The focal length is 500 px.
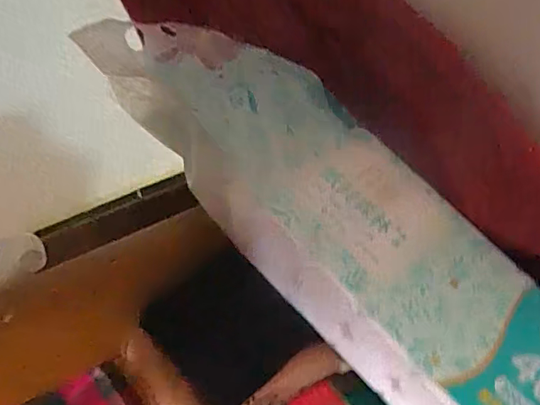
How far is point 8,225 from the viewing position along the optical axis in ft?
4.492

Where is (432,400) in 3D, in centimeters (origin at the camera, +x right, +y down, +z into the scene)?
(14.7, 17.8, 41.9)

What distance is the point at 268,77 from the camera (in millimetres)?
578

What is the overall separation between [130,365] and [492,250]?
425 mm

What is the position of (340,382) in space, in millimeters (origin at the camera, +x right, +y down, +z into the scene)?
(76, 196, 520)

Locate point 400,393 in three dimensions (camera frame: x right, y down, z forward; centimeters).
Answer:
(12.8, 18.7, 46.1)

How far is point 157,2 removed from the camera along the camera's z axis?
1.080 metres

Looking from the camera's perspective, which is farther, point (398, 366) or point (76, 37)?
point (76, 37)

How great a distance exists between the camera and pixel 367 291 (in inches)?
17.79

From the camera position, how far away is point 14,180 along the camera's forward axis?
1.366m

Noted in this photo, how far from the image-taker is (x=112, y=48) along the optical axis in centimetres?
58.4

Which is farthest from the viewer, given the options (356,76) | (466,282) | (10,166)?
(10,166)

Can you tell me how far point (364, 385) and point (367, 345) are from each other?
80 mm

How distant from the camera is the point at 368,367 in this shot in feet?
1.595

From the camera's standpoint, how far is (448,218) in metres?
0.502

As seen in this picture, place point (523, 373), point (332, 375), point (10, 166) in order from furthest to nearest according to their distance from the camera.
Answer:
point (10, 166), point (332, 375), point (523, 373)

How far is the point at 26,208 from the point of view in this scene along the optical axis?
4.507 ft

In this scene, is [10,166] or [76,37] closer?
[76,37]

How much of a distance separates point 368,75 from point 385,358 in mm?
399

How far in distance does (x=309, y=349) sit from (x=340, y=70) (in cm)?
40.1

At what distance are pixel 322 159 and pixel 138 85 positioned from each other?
21.8 cm

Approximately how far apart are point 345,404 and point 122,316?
10.36 inches

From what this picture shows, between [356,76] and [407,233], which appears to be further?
[356,76]
